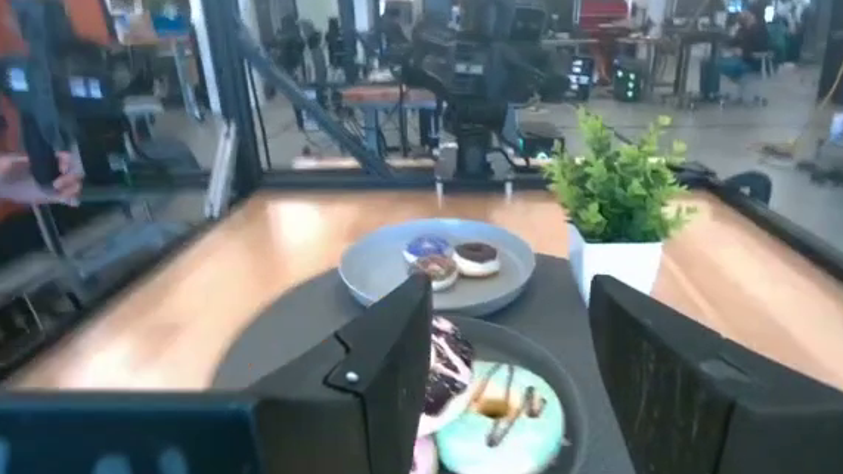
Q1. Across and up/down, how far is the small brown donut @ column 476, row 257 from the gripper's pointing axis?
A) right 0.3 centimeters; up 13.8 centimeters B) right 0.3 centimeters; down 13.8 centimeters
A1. B

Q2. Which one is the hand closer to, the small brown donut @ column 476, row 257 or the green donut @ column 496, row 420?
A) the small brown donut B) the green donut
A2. B

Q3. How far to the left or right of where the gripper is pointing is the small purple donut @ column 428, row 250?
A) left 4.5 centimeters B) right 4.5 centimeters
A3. A

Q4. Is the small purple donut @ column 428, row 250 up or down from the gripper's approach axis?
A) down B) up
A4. A

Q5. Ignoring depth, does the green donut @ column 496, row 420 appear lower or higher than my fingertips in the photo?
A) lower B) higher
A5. A

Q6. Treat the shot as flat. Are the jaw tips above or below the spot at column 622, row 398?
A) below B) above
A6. B

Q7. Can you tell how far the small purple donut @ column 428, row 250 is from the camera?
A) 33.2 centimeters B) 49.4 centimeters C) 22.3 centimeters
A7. B

